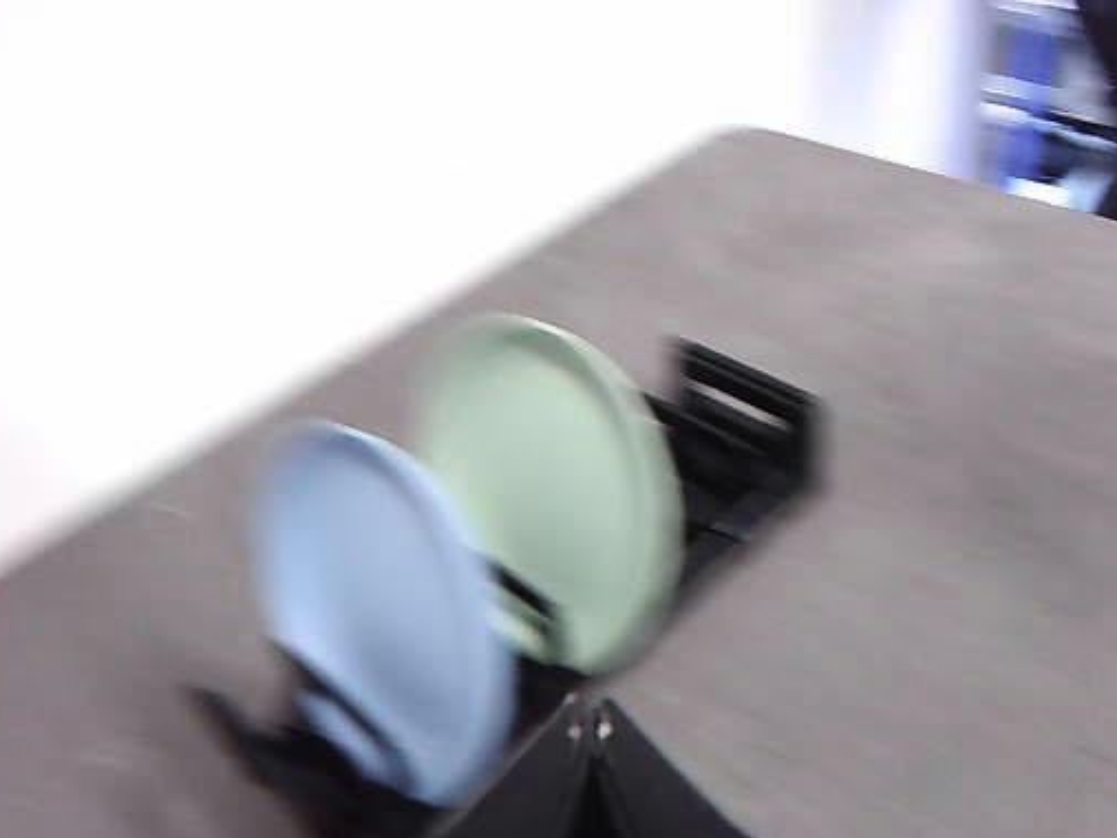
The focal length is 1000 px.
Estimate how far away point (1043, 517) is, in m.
0.651
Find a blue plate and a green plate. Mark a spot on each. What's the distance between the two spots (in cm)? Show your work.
Blue plate: pixel (376, 585), depth ≈ 54.8 cm
Green plate: pixel (546, 446), depth ≈ 59.0 cm
Difference across the image ≈ 12.1 cm
Depth difference = 59.0 - 54.8 = 4.2 cm
Straight-line distance = √(difference across the image² + depth difference²) = √(12.1² + 4.2²) = 12.8 cm
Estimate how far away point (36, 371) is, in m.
0.705
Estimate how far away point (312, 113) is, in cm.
77.5
